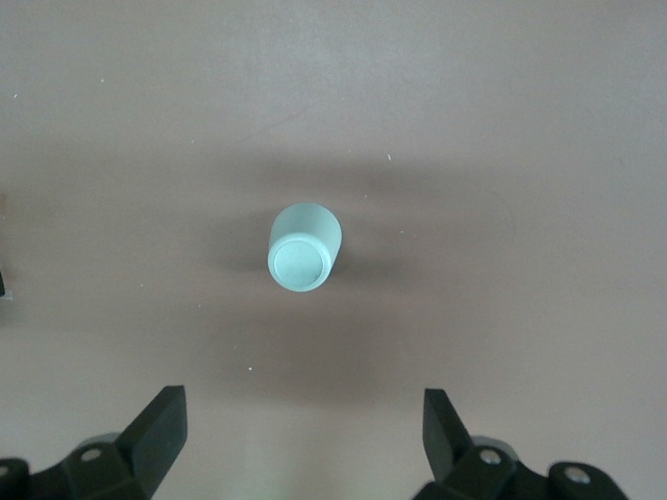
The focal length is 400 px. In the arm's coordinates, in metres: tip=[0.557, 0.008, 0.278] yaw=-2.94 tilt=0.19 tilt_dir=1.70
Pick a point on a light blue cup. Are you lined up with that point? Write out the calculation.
Light blue cup: at (306, 234)
Going straight down, the gripper lands at: (323, 253)
Gap right in the picture: about -0.014 m
Gap up in the picture: about 0.015 m
Picture right, in the arm's axes = (cos(yaw), sin(yaw)) = (cos(-2.94), sin(-2.94)) = (-0.980, -0.200)
Picture up, in the arm's axes = (-sin(yaw), cos(yaw)) = (0.200, -0.980)
Move = gap right * picture right + gap up * picture up = -0.014 * (-0.980, -0.200) + 0.015 * (0.200, -0.980) = (0.017, -0.012) m
New position = tip + move = (0.557, 0.008) + (0.017, -0.012) = (0.574, -0.004) m
Distance to move = sqrt(0.017^2 + (-0.012)^2) = 0.021 m
Lined up (within 0.02 m)? 0.021 >= 0.02, so no
